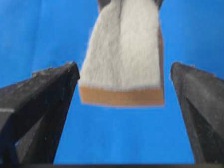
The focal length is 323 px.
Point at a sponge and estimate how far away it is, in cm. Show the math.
Position in the image: (124, 56)
Opposite edges: (89, 40), (159, 38)
Size in the image = sqrt((159 - 89)**2 + (40 - 38)**2) = 70 px
True size ~ 5.0 cm
Depth = focal length * true size / size in the image = 323 * 5.0 / 70 = 23.1 cm
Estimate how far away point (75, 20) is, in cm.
44.2
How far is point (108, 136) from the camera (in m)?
0.348
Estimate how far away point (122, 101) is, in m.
0.224
